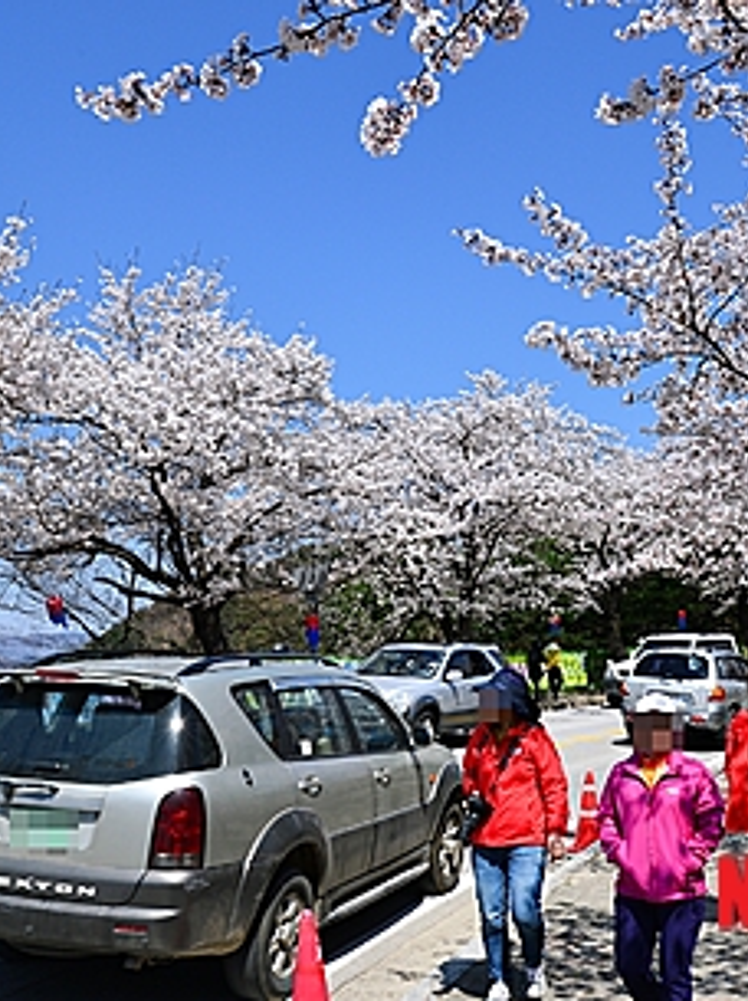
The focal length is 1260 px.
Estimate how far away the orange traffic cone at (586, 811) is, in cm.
592.6
